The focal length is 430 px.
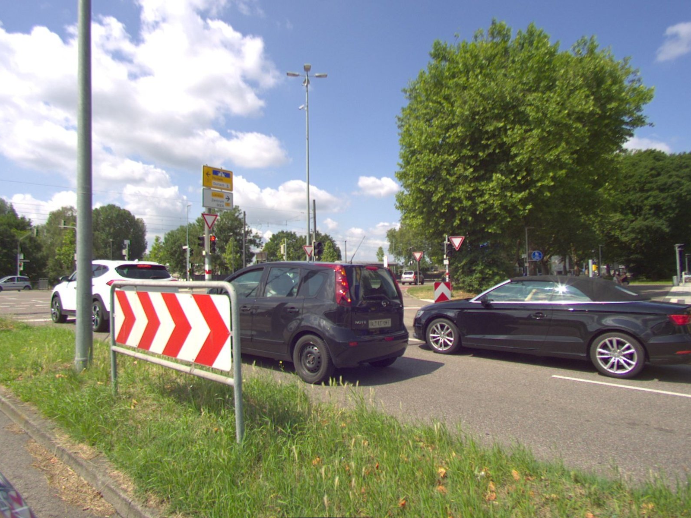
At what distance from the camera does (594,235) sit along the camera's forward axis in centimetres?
5954

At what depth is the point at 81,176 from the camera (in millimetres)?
5308

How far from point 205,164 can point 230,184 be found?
5.06 feet

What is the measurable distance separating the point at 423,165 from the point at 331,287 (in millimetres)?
22592

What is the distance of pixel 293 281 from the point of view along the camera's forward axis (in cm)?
560

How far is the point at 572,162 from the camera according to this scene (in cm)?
2304

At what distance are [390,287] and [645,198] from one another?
213 ft

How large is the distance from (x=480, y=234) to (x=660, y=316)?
72.2 ft

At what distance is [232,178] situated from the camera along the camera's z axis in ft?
66.8

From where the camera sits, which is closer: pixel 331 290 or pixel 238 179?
pixel 331 290

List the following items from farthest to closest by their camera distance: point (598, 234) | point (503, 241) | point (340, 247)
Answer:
point (598, 234)
point (503, 241)
point (340, 247)

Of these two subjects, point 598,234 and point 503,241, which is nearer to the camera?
point 503,241

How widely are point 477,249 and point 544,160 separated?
23.0 feet

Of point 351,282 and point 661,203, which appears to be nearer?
point 351,282

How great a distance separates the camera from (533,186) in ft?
83.1

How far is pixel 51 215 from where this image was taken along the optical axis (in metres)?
76.7

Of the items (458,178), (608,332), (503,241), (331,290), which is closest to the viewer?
(331,290)

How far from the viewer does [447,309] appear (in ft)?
25.1

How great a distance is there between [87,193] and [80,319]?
5786 millimetres

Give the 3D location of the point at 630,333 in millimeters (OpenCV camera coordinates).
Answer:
(3928, 998, 6139)

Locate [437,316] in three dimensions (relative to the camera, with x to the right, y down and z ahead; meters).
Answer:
(1.64, 0.99, 7.77)

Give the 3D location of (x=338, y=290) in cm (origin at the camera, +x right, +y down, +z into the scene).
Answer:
(-9, 36, 512)

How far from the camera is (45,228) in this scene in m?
76.5
